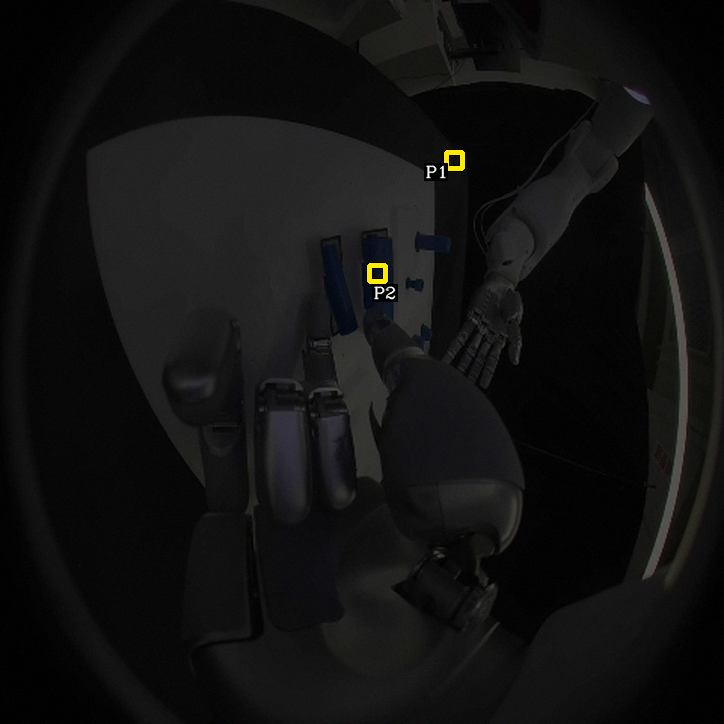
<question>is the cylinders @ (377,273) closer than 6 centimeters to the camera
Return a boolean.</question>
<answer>false</answer>
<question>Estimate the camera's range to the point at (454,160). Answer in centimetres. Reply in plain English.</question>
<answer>Looks like 36.3 centimeters.</answer>
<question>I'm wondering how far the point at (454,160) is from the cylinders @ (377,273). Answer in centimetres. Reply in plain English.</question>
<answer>approx 45.0 centimeters</answer>
